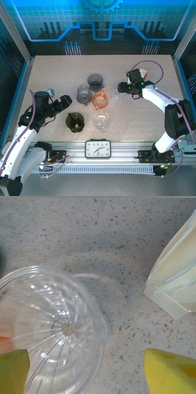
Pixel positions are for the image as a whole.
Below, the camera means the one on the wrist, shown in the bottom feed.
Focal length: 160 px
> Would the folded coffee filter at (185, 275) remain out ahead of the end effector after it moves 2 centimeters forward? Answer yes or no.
yes
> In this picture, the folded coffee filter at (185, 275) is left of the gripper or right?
right
